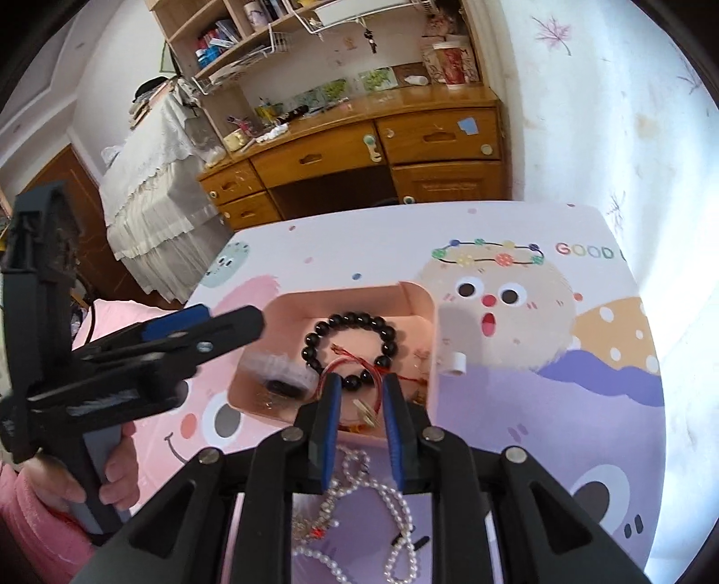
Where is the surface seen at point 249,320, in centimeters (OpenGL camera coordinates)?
(-5.6, -0.5, -12.9)

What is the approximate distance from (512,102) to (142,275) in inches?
97.60

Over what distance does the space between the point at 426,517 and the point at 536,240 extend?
305mm

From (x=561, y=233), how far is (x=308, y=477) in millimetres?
356

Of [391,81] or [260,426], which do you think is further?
[391,81]

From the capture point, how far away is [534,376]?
18.9 cm

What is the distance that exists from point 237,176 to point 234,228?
0.322 m

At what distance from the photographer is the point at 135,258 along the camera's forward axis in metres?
1.501

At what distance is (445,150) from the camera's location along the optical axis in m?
0.651

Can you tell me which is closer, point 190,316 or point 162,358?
point 162,358

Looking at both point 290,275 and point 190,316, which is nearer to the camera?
point 190,316

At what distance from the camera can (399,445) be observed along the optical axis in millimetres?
71

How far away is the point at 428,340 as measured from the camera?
0.788 ft

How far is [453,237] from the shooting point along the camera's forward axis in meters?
0.314

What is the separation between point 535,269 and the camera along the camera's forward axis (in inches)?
9.75

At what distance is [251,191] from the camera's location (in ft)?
3.202

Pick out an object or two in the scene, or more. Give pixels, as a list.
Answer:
- red string bracelet [355, 360]
- black bead bracelet [355, 321]
- small white ring [456, 364]
- pearl necklace [387, 494]
- pink tray [427, 315]

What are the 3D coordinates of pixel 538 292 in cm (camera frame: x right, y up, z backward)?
(17.7, 1.7, -23.2)
